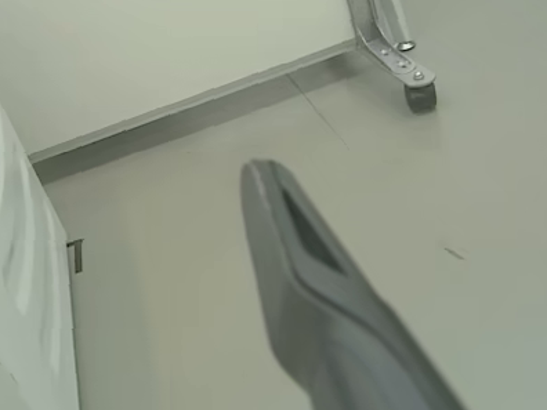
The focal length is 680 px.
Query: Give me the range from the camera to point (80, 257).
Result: Looks like 100.7 centimetres.
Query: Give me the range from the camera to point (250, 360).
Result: Looks like 78.7 centimetres.
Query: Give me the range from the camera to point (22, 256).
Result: Looks like 72.6 centimetres.
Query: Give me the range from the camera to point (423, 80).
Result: Looks like 108.4 centimetres.
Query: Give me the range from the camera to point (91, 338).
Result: Looks like 86.0 centimetres.
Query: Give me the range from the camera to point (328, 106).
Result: Looks like 121.5 centimetres.
